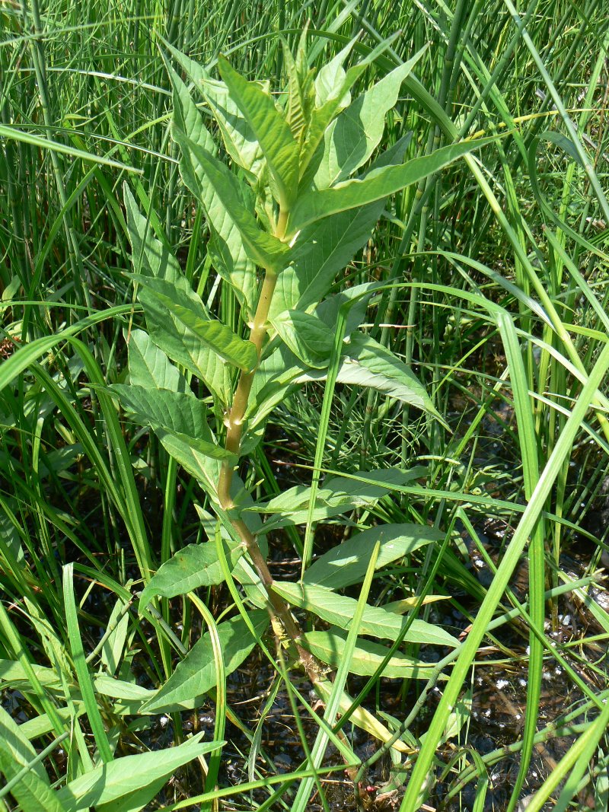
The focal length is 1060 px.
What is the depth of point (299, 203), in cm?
60.4
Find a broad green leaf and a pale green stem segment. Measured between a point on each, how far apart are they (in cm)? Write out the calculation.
Broad green leaf: at (211, 202), depth ≈ 65.7 cm
Pale green stem segment: at (234, 447), depth ≈ 70.5 cm
Offset across the image ≈ 15.5 cm
Depth offset = 70.5 - 65.7 = 4.8 cm
Total distance = sqrt(offset across the image^2 + depth offset^2) = sqrt(15.5^2 + 4.8^2) = 16.2 cm
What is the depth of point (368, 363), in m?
0.649
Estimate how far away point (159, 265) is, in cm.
70.7
